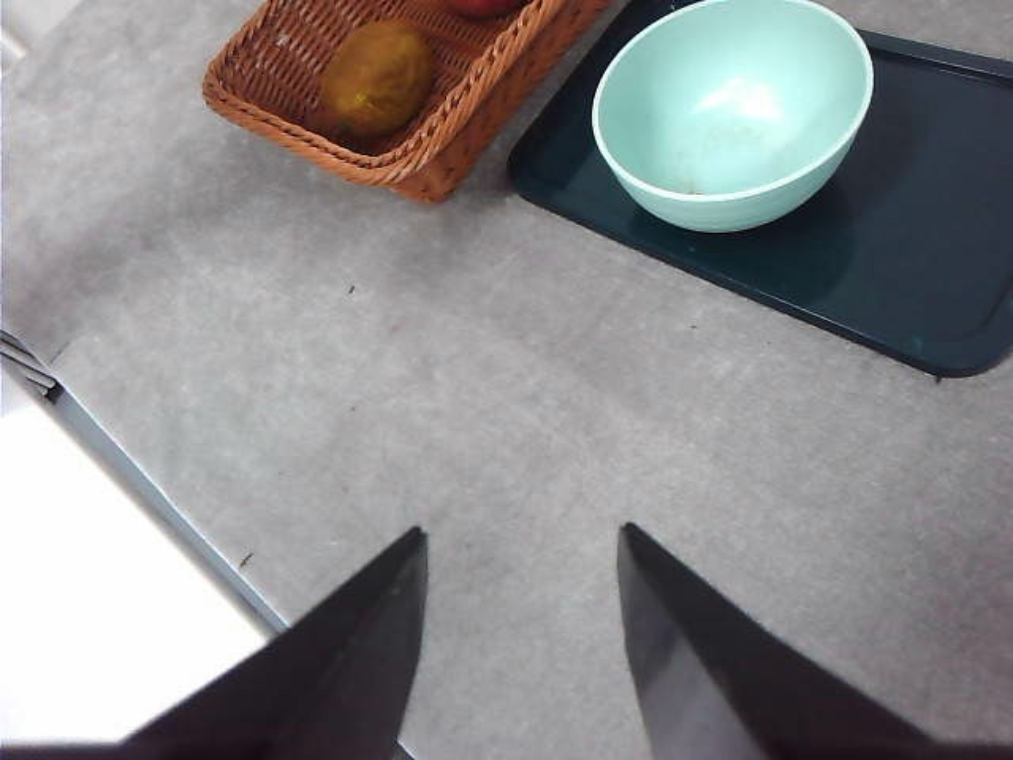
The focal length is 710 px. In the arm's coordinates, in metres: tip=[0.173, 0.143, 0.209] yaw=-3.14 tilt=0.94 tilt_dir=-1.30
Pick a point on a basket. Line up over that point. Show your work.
Basket: pixel (261, 83)
Going straight down, the gripper lands at: (679, 683)
Error right in the image ≈ -0.221 m
Error up in the image ≈ 0.357 m
Image right, in the arm's axes = (cos(yaw), sin(yaw)) = (cos(-3.14), sin(-3.14)) = (-1.000, -0.002)
Image up, in the arm's axes = (-sin(yaw), cos(yaw)) = (0.002, -1.000)
Move = error right × image right + error up × image up = -0.221 × (-1.000, -0.002) + 0.357 × (0.002, -1.000) = (0.222, -0.357) m
New position = tip + move = (0.173, 0.143) + (0.222, -0.357) = (0.395, -0.214) m
Length of the move = √(0.222² + (-0.357)²) = 0.420 m
Lined up before moving (within 0.02 m)? 0.420 ≥ 0.02, so no
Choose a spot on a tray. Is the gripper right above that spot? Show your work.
Tray: pixel (895, 260)
Going straight down, the gripper lands at: (679, 683)
Error right in the image ≈ 0.114 m
Error up in the image ≈ 0.171 m
Image right, in the arm's axes = (cos(yaw), sin(yaw)) = (cos(-3.14), sin(-3.14)) = (-1.000, -0.002)
Image up, in the arm's axes = (-sin(yaw), cos(yaw)) = (0.002, -1.000)
Move = error right × image right + error up × image up = 0.114 × (-1.000, -0.002) + 0.171 × (0.002, -1.000) = (-0.114, -0.171) m
New position = tip + move = (0.173, 0.143) + (-0.114, -0.171) = (0.059, -0.028) m
Length of the move = √((-0.114)² + (-0.171)²) = 0.206 m
Lined up (within 0.02 m)? 0.206 ≥ 0.02, so no
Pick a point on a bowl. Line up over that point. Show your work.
Bowl: pixel (730, 110)
Going straight down, the gripper lands at: (679, 683)
Error right in the image ≈ 0.057 m
Error up in the image ≈ 0.273 m
Image right, in the arm's axes = (cos(yaw), sin(yaw)) = (cos(-3.14), sin(-3.14)) = (-1.000, -0.002)
Image up, in the arm's axes = (-sin(yaw), cos(yaw)) = (0.002, -1.000)
Move = error right × image right + error up × image up = 0.057 × (-1.000, -0.002) + 0.273 × (0.002, -1.000) = (-0.056, -0.273) m
New position = tip + move = (0.173, 0.143) + (-0.056, -0.273) = (0.117, -0.130) m
Length of the move = √((-0.056)² + (-0.273)²) = 0.279 m
Lined up before moving (within 0.02 m)? 0.279 ≥ 0.02, so no
